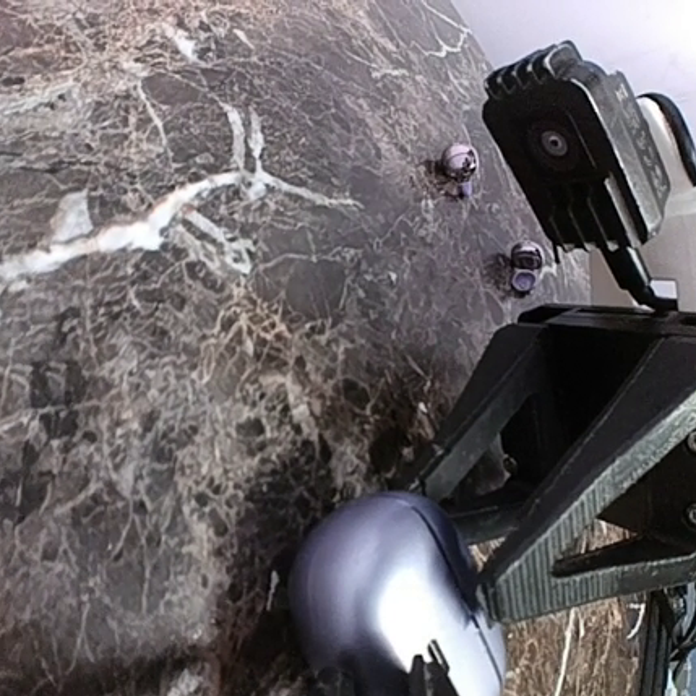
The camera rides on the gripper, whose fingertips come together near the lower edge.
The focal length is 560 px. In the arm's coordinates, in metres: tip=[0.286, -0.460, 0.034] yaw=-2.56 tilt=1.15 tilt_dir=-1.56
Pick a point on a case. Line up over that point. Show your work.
Case: at (383, 601)
Where the gripper would land: (382, 686)
Gap right in the picture ≈ -0.003 m
Gap up in the picture ≈ 0.016 m
Picture right, in the arm's axes = (cos(yaw), sin(yaw)) = (cos(-2.56), sin(-2.56)) = (-0.836, -0.549)
Picture up, in the arm's axes = (-sin(yaw), cos(yaw)) = (0.549, -0.836)
Move = gap right · picture right + gap up · picture up = -0.003 · (-0.836, -0.549) + 0.016 · (0.549, -0.836) = (0.011, -0.012) m
Target = tip + move = (0.286, -0.460) + (0.011, -0.012) = (0.297, -0.472) m
Length of the move = √(0.011² + (-0.012)²) = 0.016 m
Lined up to begin with (within 0.02 m)? 0.016 < 0.02, so yes
